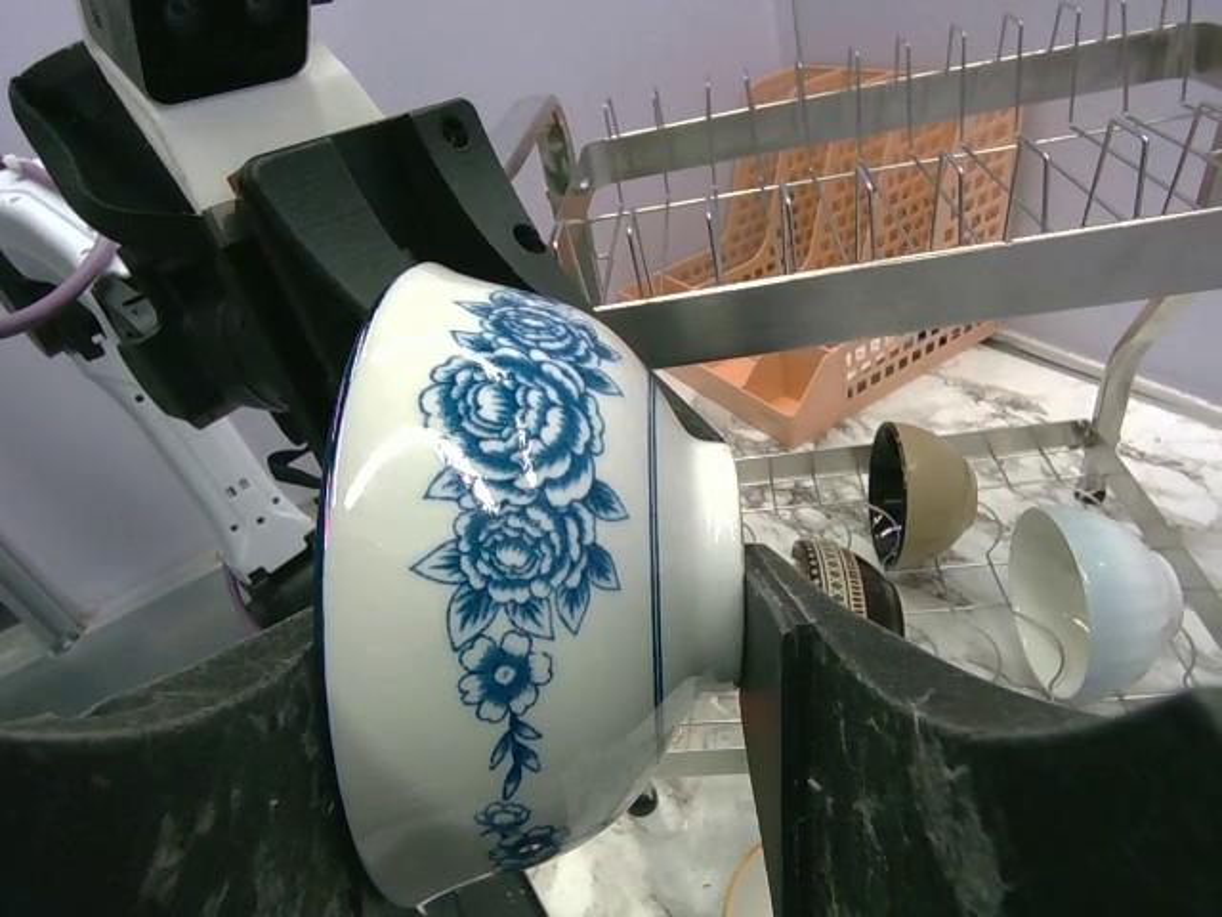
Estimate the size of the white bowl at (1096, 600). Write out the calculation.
Actual size ≈ 10.6 cm
Edge pixels: (1095, 512), (1095, 698)
Size in the image = 698 − 512 = 186 px
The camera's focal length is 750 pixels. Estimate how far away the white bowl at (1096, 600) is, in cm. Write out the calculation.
Distance from the camera = focal length × actual size / size in the image = 750 × 10.6 / 186 = 42.7 cm
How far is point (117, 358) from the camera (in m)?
0.48
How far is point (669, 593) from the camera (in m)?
0.11
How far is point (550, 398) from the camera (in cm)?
11.2
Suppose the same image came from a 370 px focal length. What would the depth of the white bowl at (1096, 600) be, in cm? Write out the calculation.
Distance from the camera = focal length × actual size / size in the image = 370 × 10.6 / 186 = 21.1 cm
